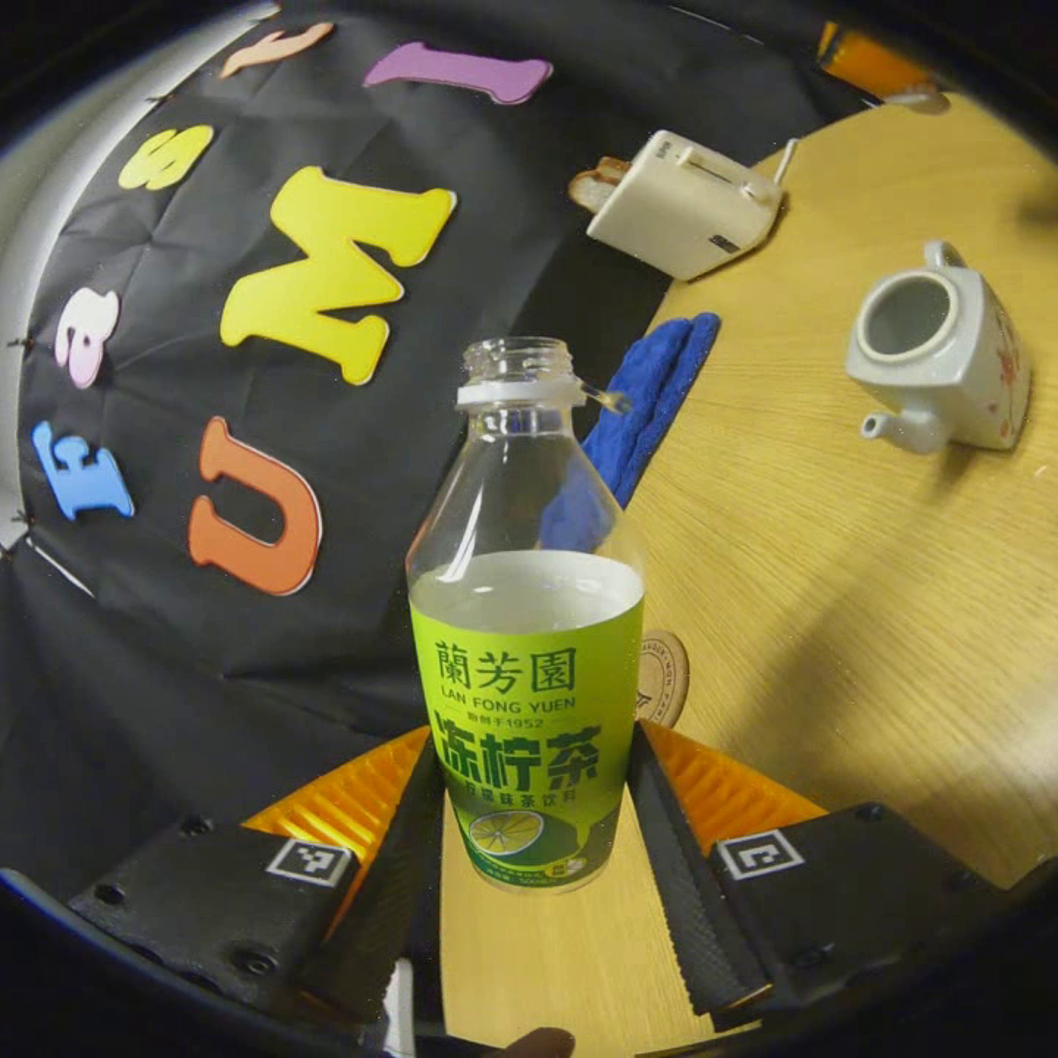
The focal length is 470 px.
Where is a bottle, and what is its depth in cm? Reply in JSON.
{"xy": [525, 585], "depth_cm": 10.1}
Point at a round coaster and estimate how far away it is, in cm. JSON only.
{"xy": [663, 651], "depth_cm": 30.1}
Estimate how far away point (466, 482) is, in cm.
11.0
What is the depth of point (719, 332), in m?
0.404
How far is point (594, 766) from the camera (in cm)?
10.8
